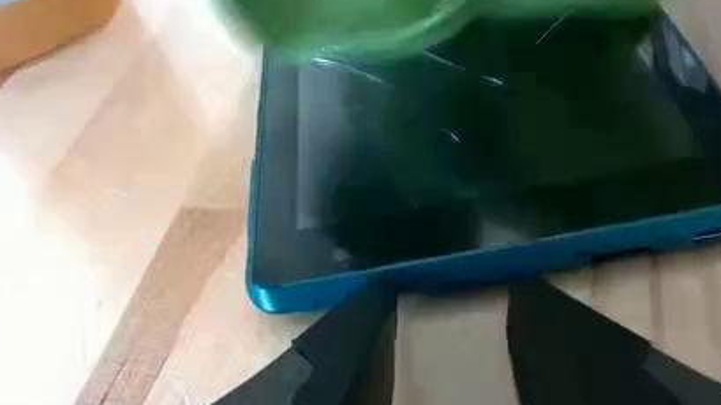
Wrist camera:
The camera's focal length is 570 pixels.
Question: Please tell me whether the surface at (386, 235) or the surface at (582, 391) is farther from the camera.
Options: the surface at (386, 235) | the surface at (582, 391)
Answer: the surface at (386, 235)

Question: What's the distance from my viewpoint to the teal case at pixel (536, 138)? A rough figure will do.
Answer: 5 inches.

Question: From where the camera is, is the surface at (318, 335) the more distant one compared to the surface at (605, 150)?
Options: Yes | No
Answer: No

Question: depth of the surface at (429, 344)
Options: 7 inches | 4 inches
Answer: 4 inches

